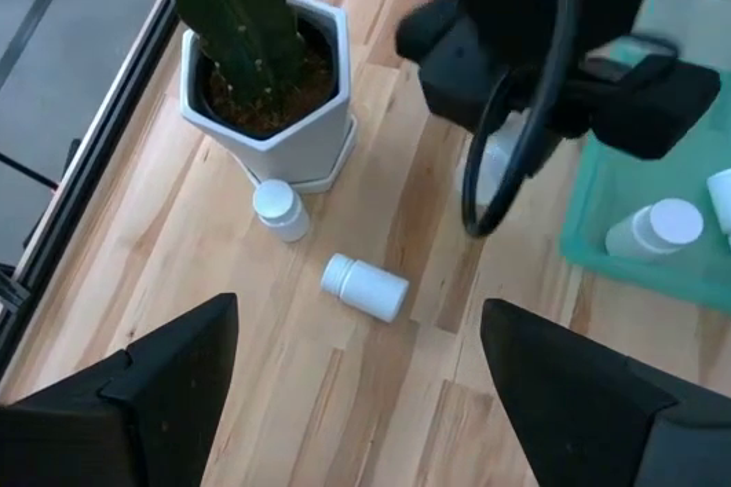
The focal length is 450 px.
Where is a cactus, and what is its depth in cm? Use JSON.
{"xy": [242, 21], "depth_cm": 26.4}
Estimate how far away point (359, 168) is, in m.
0.453
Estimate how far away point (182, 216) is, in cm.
46.4
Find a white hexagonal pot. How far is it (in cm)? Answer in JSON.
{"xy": [300, 157], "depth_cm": 36.6}
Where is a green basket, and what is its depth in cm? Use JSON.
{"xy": [728, 128], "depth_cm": 41.3}
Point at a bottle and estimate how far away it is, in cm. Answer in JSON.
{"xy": [368, 288], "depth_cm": 38.2}
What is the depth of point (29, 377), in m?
0.438
